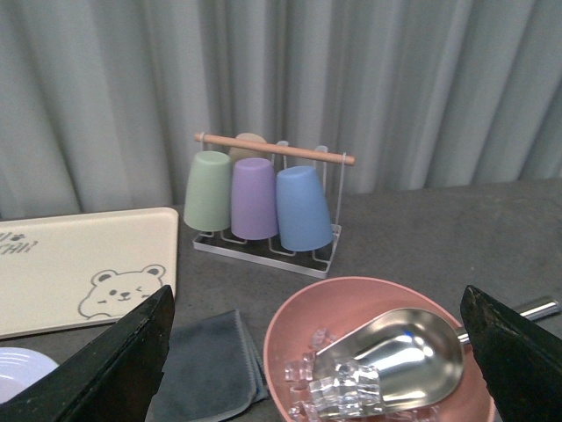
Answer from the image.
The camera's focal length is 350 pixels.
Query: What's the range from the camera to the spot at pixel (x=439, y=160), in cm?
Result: Approx. 83.0 centimeters
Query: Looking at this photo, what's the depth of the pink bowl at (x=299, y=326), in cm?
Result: Approx. 38.5 centimeters
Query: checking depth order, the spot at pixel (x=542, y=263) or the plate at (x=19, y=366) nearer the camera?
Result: The plate at (x=19, y=366)
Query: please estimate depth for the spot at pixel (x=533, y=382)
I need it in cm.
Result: Approx. 7.6 centimeters
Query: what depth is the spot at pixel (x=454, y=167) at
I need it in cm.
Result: Approx. 82.4 centimeters
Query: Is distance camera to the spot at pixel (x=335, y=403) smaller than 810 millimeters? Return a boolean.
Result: True
